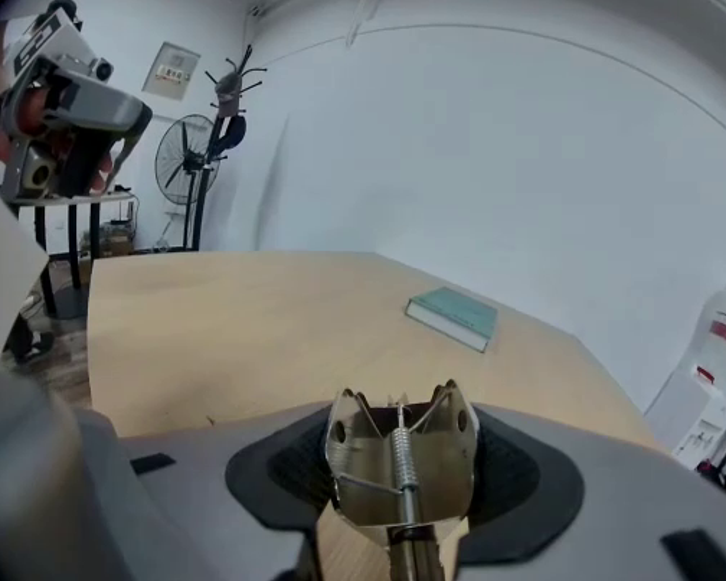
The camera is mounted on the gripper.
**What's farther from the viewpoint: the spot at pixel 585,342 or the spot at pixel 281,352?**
I think the spot at pixel 585,342.

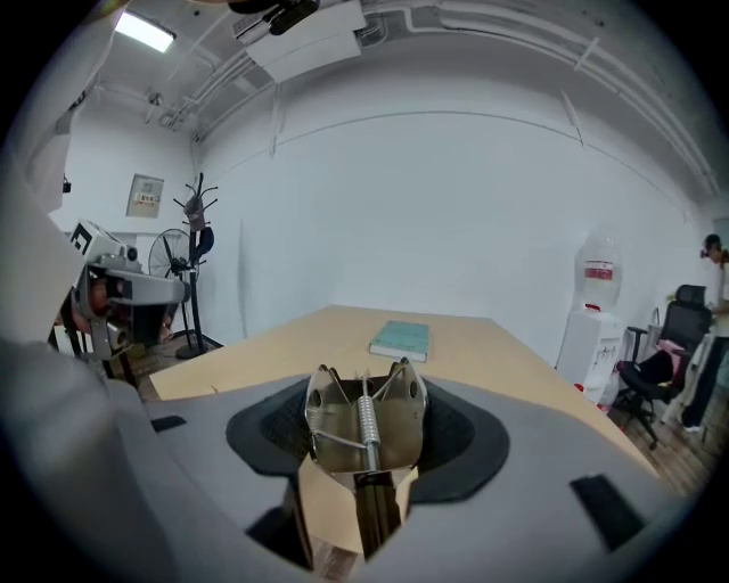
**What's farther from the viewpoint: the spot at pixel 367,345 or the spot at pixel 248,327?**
I think the spot at pixel 248,327.

